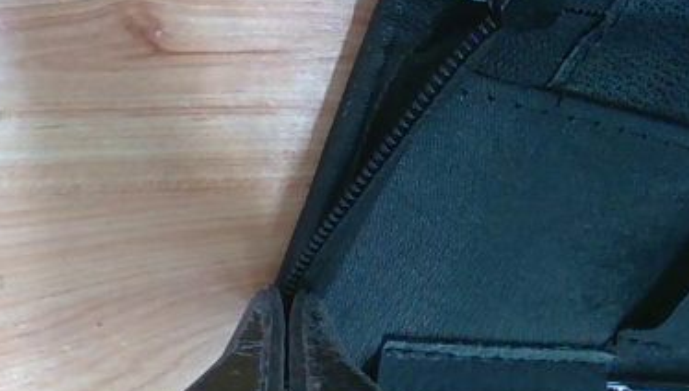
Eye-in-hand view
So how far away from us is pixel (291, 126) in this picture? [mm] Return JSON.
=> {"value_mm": 136}
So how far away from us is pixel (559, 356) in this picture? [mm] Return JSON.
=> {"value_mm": 177}
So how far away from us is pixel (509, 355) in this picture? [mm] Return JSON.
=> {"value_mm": 173}
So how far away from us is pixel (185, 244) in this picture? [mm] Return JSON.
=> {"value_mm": 142}
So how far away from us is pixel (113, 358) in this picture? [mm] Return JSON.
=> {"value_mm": 151}
